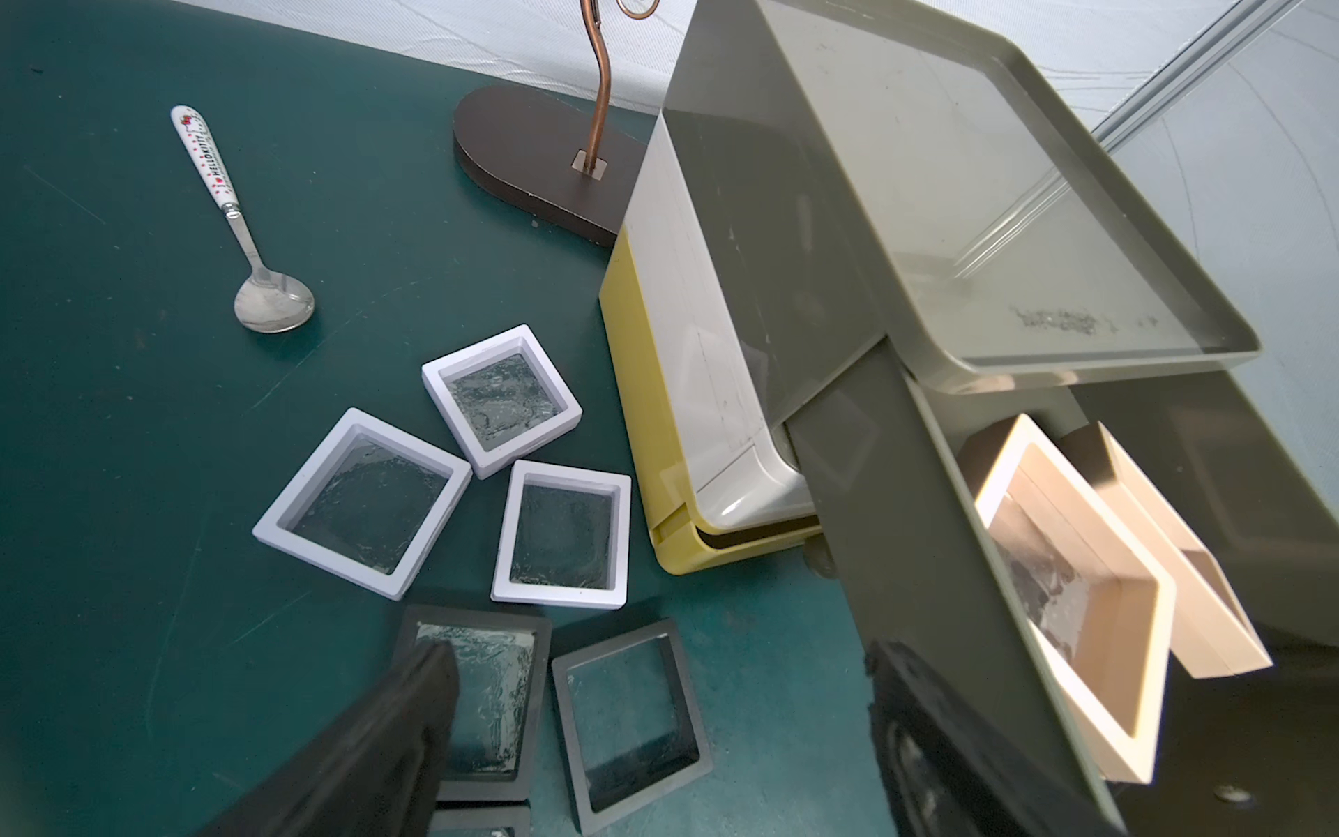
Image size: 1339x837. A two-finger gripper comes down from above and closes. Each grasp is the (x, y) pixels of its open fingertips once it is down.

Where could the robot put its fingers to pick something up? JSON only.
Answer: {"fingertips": [[219, 246], [270, 227]]}

